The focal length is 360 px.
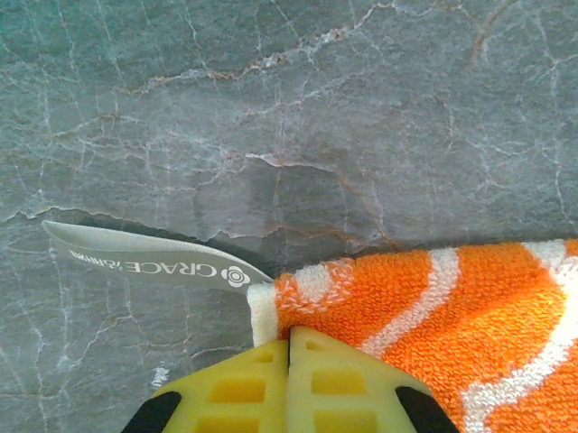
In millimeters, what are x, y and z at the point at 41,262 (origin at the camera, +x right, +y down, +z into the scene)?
(-68, 13, 99)

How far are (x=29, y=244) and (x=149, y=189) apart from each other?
0.04m

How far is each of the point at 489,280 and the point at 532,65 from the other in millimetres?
56

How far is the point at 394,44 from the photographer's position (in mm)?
91

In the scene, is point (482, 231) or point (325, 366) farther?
point (482, 231)

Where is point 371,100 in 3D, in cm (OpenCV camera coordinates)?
(2.3, -3.0, 9.2)

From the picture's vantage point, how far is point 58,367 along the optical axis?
101 mm

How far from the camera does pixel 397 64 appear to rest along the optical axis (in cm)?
9.1

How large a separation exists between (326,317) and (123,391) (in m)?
0.06

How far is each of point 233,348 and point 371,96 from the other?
0.08 m

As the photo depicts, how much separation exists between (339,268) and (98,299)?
6.7 cm

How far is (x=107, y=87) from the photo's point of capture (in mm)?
95

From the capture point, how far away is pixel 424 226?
9.4 cm

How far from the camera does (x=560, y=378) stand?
91 mm

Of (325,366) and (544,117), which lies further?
(544,117)

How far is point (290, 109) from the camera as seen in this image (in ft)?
0.31

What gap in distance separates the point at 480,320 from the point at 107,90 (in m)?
0.12

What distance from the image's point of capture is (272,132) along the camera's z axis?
94mm

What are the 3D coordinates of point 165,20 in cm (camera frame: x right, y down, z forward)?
(-3.1, -5.2, 9.3)

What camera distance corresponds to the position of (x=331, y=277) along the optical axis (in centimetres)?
9.0
